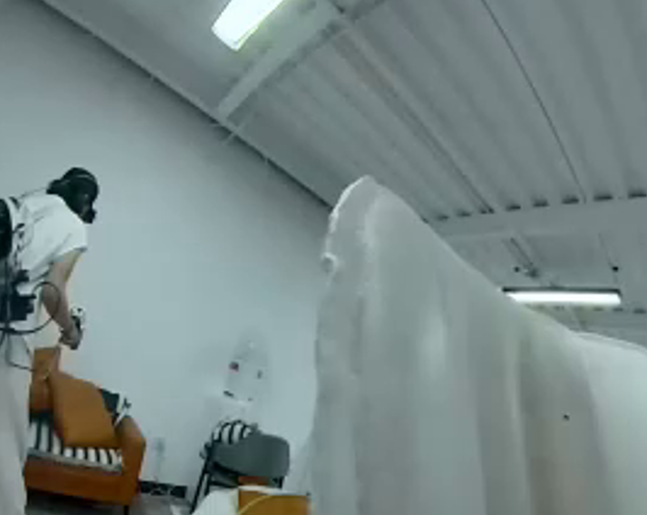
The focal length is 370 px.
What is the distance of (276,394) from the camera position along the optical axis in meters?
3.187

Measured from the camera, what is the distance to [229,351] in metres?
3.051

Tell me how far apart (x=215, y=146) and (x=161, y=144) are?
0.420 metres

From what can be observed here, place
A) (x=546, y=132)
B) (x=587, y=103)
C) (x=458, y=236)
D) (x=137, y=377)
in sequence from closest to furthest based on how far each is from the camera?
(x=587, y=103)
(x=546, y=132)
(x=137, y=377)
(x=458, y=236)

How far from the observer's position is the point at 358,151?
10.217 feet

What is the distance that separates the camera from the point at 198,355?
2.914 metres

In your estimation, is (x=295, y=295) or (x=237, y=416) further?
(x=295, y=295)

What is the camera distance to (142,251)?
2822 millimetres

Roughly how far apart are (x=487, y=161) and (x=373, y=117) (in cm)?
86.1

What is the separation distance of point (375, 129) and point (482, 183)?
34.85 inches

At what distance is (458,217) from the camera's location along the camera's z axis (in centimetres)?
323.3

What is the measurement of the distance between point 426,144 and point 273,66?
1.137 meters

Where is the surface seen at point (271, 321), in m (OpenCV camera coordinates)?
(-0.460, 0.539, 3.286)

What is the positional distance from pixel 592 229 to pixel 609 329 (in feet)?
6.363

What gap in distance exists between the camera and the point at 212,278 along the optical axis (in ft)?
10.096

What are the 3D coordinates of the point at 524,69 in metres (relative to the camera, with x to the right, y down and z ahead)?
(0.971, -1.083, 1.794)

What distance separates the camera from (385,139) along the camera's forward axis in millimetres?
2846

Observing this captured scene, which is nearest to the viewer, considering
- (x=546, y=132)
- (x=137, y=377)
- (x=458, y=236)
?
(x=546, y=132)

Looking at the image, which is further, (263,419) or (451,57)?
(263,419)

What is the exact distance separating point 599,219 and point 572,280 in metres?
1.343

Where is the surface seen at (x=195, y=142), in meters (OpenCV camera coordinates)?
(-1.016, -0.920, 3.126)

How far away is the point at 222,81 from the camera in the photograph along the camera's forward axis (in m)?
3.018

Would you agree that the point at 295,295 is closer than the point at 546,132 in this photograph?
No
